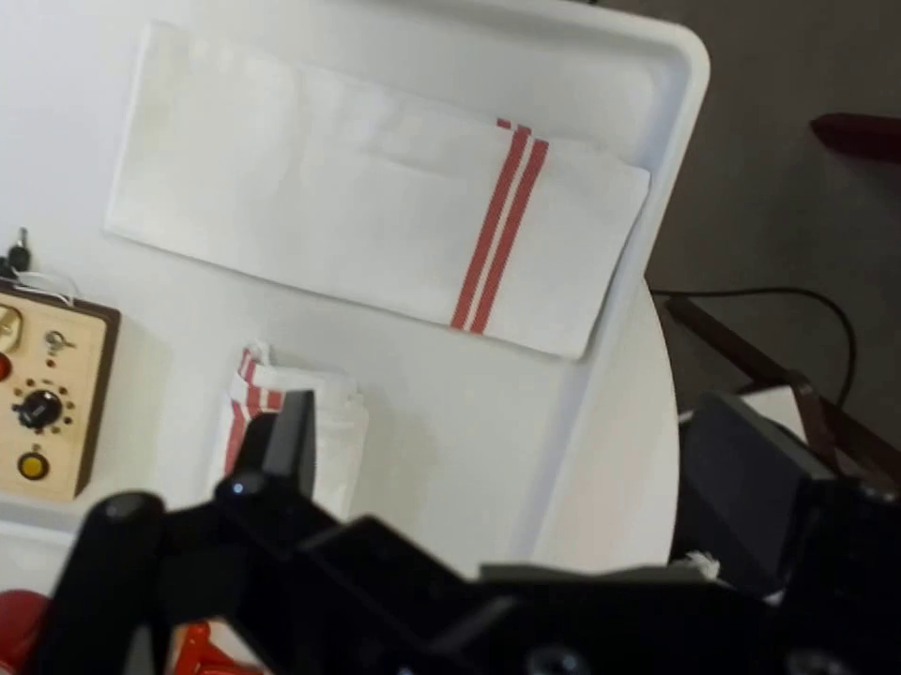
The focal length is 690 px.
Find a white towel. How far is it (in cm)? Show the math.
Location: (313, 179)
Opposite edges: (129, 127), (615, 264)
Size in pixels = sqrt((615 - 129)^2 + (264 - 127)^2) = 505 px
Actual size ≈ 34.8 cm
Distance from the camera = focal length * actual size / size in pixels = 690 * 34.8 / 505 = 47.5 cm
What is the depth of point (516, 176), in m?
0.470
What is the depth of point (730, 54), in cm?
123.1
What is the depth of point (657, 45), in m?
0.439
